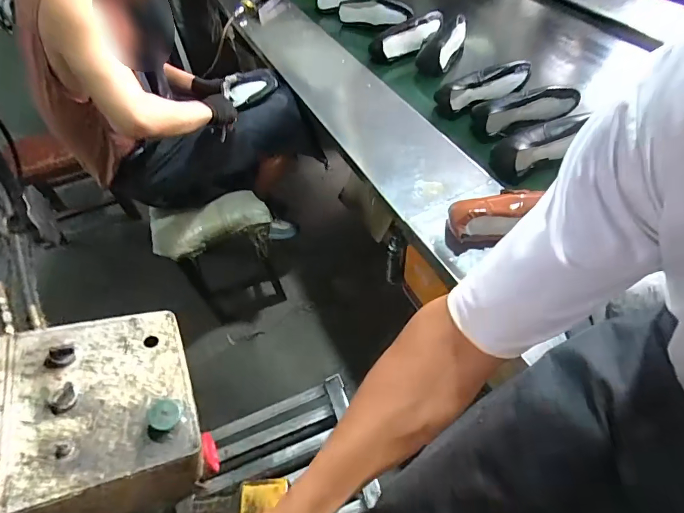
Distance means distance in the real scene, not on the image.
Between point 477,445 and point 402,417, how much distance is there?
170 millimetres

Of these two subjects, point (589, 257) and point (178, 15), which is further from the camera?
point (178, 15)

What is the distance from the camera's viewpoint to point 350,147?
89.8 centimetres

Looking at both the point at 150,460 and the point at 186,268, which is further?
the point at 186,268

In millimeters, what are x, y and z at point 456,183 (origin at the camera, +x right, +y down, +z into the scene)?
(246, -159, 877)

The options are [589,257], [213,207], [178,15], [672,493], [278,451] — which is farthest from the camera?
[178,15]

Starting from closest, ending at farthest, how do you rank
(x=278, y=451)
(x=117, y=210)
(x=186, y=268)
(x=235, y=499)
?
(x=235, y=499)
(x=278, y=451)
(x=186, y=268)
(x=117, y=210)

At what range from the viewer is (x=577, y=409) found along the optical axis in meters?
0.473

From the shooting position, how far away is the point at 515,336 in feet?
1.068

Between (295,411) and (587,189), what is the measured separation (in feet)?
3.168

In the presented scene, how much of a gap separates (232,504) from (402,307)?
2.898ft

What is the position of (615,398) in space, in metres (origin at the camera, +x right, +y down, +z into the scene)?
(0.300, 0.154, 0.461)

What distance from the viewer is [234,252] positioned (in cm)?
143.2

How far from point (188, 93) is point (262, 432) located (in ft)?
3.005

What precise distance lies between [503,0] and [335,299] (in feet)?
4.723

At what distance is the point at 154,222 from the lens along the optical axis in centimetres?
114.0

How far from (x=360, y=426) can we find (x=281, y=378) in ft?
3.549

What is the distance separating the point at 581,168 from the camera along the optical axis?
26.2cm

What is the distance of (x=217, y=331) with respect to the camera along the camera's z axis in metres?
1.425

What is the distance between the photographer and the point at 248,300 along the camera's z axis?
58.11 inches

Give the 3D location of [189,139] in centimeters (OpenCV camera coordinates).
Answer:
(-38.7, -29.9, 101.9)

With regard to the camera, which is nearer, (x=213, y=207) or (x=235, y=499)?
(x=235, y=499)

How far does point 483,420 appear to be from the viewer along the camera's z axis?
0.501 metres
